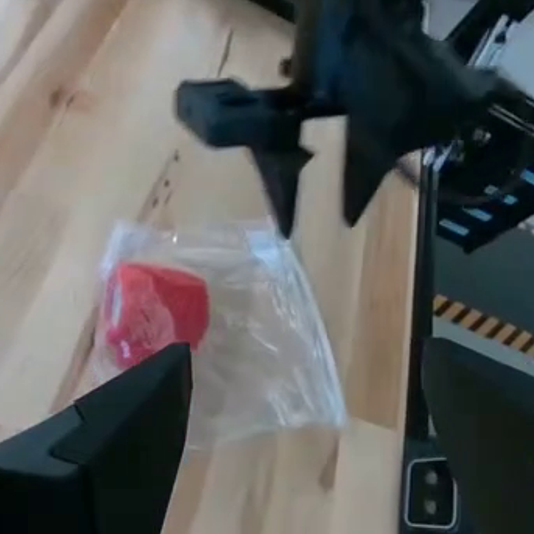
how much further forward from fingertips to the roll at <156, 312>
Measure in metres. about 0.191 metres
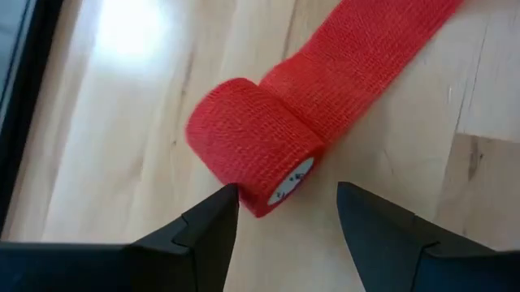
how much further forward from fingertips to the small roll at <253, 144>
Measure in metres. about 0.008 metres
